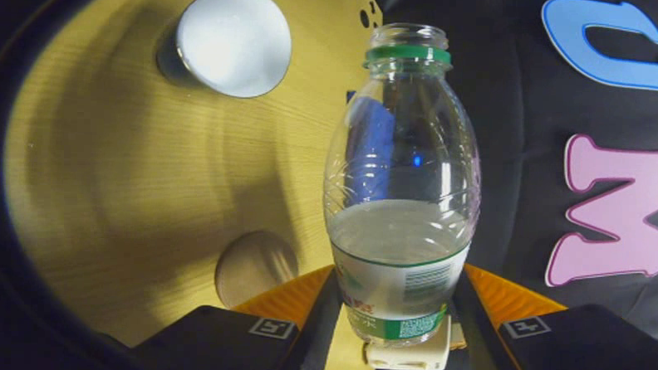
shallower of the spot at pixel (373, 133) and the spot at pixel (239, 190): The spot at pixel (373, 133)
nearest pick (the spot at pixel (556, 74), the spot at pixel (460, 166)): The spot at pixel (460, 166)
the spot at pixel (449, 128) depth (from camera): 85 mm
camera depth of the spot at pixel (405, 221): 90 mm
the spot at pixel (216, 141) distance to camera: 160 mm
